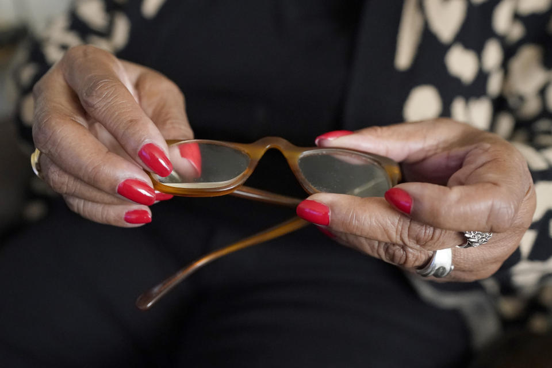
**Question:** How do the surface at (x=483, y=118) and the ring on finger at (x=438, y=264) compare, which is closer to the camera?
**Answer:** The ring on finger at (x=438, y=264)

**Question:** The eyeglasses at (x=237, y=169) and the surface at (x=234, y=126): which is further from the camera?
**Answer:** The surface at (x=234, y=126)

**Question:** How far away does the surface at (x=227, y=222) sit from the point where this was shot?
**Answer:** About 17.0 in

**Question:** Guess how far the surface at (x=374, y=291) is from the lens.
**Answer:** About 15.4 in

